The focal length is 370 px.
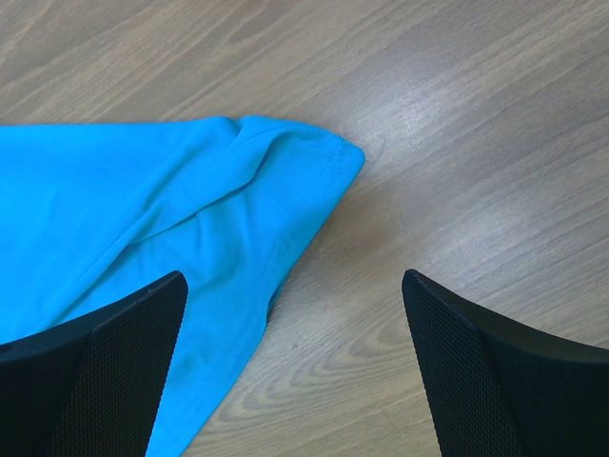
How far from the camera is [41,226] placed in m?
0.261

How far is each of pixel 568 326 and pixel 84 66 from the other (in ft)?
1.145

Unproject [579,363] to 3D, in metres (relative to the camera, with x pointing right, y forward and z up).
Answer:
(0.039, 0.053, -0.019)

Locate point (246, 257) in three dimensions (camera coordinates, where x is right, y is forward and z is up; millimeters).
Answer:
(-39, 245, -18)

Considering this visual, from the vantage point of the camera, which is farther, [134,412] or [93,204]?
[93,204]

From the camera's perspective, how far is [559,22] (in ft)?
0.668

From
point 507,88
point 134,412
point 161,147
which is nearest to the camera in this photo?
point 134,412

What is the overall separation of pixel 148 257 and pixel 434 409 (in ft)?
0.677

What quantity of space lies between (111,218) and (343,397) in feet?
0.652

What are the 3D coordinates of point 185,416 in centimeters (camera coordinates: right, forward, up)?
(-8.8, 26.8, -13.5)

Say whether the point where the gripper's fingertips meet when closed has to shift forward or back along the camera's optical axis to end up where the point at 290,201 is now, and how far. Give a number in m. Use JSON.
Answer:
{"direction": "forward", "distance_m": 0.086}

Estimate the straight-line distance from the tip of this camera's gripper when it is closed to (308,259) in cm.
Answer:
9.2

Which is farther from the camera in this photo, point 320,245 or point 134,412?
point 320,245

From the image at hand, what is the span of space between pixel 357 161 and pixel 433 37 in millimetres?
82

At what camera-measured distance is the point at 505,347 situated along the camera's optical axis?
7.4 centimetres

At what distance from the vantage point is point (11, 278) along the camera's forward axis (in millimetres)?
271

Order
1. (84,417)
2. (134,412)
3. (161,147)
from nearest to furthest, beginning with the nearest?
(84,417), (134,412), (161,147)

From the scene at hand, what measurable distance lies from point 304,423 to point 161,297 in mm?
180

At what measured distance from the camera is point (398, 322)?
9.40 inches

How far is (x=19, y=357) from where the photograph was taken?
0.069 meters

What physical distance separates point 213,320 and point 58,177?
145mm

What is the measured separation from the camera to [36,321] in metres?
0.274

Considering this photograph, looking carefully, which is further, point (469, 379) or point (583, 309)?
point (583, 309)

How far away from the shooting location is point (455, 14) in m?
0.210

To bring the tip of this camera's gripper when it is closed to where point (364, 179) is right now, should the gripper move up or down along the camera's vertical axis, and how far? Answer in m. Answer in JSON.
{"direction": "up", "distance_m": 0.051}

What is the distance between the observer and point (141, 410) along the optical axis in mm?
109

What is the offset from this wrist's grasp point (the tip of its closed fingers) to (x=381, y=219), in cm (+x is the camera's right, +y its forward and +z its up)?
(5.2, 8.2, 2.6)
